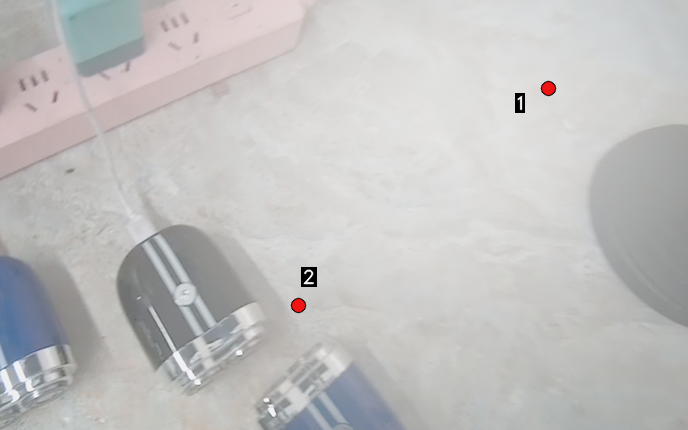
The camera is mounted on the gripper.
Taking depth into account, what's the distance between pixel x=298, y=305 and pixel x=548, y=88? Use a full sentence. Pixel x=298, y=305 and pixel x=548, y=88 sit about 215 mm from each other.
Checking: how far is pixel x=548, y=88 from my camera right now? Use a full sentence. The distance between the lens and pixel x=548, y=88 is 362 mm.
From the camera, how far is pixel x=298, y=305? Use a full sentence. The camera sees pixel x=298, y=305 at a depth of 268 mm.
